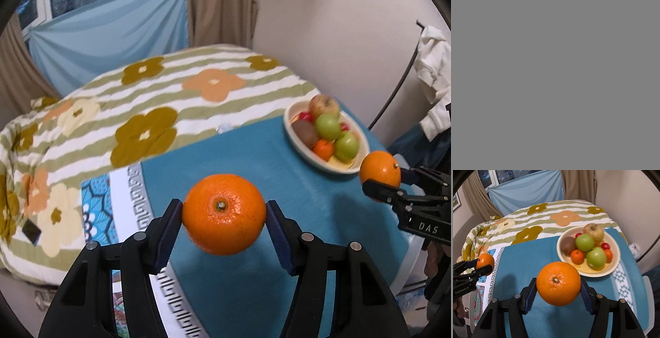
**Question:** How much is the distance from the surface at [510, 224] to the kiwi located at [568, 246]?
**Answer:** Roughly 35.5 in.

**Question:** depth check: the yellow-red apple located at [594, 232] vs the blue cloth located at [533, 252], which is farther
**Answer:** The blue cloth.

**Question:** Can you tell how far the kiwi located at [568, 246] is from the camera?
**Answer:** Roughly 9.2 in.

